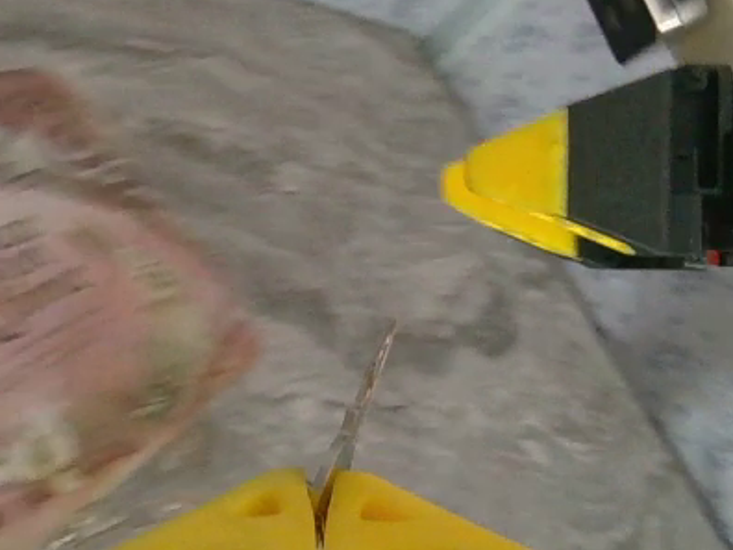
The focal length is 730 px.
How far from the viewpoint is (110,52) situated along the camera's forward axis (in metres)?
0.497

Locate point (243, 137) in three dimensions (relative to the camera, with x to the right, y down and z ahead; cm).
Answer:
(-9.6, -10.6, 55.2)

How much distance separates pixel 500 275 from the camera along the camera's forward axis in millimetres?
731

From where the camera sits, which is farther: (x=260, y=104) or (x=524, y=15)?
(x=524, y=15)

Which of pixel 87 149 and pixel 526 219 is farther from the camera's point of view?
pixel 87 149

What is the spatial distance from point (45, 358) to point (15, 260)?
0.139 feet

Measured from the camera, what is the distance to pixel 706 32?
251 mm

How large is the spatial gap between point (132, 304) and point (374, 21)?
2.113ft

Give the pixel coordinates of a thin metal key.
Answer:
(360, 399)

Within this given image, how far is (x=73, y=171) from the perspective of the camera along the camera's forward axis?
314 mm

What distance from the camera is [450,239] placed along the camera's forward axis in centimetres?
69.4

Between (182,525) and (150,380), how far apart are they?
22.2 cm

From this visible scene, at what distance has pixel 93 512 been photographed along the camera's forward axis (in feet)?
1.081

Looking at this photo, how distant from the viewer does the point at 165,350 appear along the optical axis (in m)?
0.299

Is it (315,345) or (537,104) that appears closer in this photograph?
(315,345)

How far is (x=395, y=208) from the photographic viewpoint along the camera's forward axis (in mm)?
652

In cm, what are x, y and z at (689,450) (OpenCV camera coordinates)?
(33.7, 18.4, 80.2)

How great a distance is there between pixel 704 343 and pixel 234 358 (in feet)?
2.027
